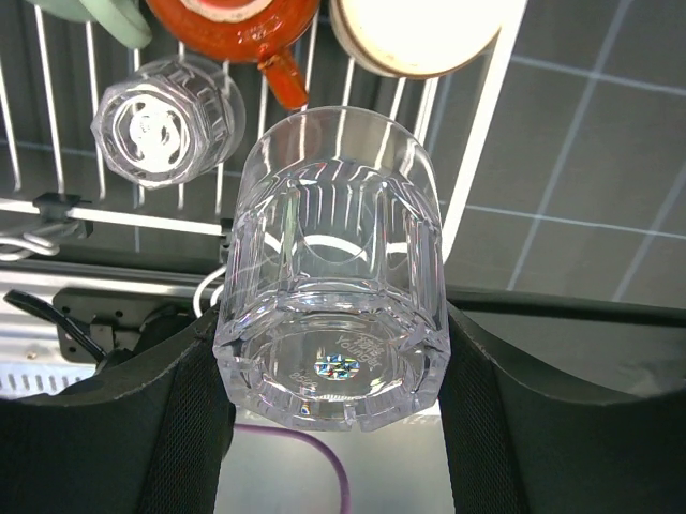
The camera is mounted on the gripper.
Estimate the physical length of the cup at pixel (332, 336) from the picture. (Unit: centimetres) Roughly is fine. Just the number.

10

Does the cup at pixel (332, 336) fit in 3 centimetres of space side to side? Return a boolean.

false

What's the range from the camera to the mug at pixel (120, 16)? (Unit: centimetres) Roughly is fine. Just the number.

18

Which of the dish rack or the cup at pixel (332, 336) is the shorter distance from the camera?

cup

